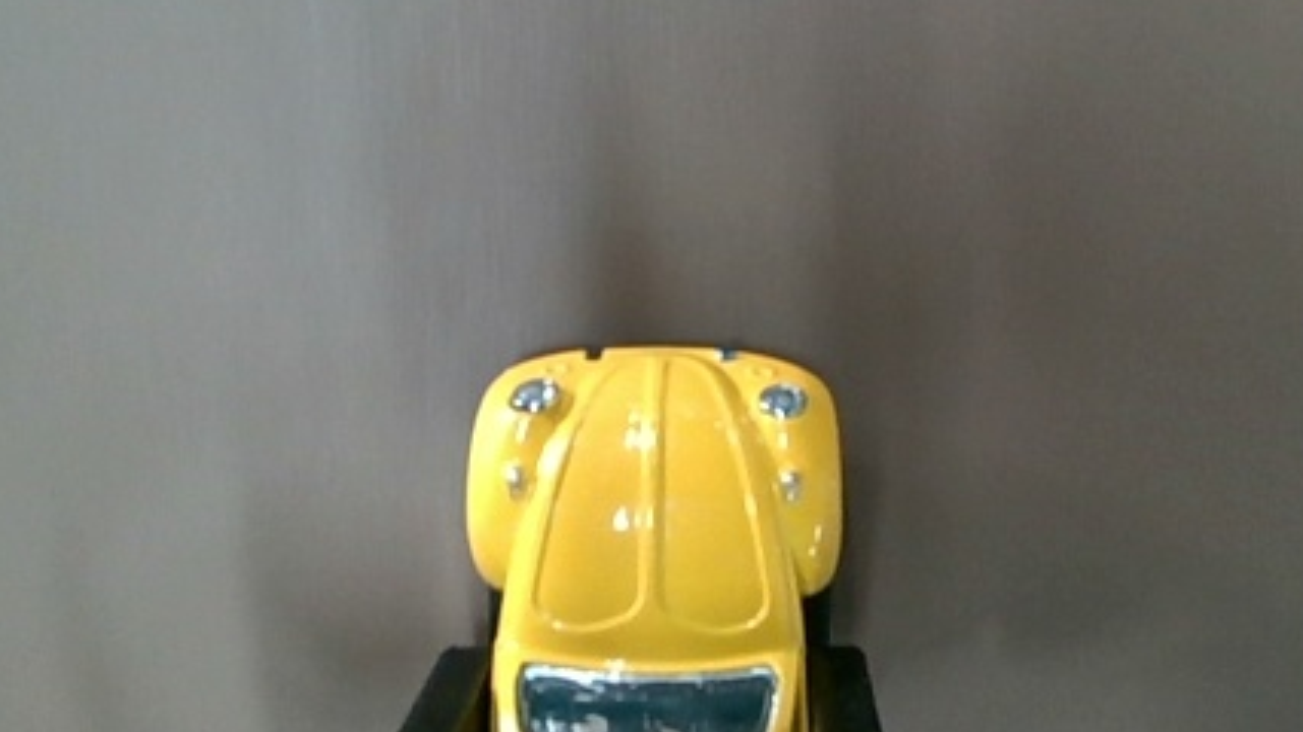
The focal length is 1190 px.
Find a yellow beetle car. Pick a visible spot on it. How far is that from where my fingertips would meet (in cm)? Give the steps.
Where the fingertips would meet: pixel (649, 710), depth ≈ 16.4 cm
Yellow beetle car: pixel (657, 486), depth ≈ 14.1 cm
Forward = object depth − fingertip depth = 14.1 − 16.4 = -2.3 cm
Right of the fingertips ≈ 0.2 cm
Down from the fingertips ≈ -3.6 cm
Distance = √(forward² + right² + down²) = √((-2.3)² + 0.2² + (-3.6)²) = 4.3 cm
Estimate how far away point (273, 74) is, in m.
0.157
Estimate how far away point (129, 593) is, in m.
0.161
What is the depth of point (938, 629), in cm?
16.7
